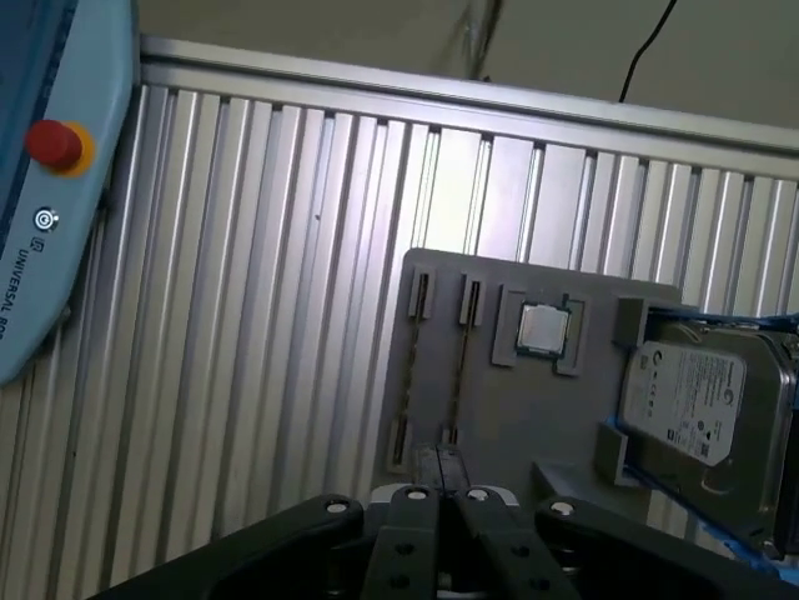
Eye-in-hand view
is the square silver CPU chip at (542, 324) thinner than 0.01 meters across
1) No
2) Yes
1
Looking at this photo, what's the depth of the square silver CPU chip at (542, 324)?
1) 0.35 meters
2) 0.24 meters
3) 0.17 meters
1
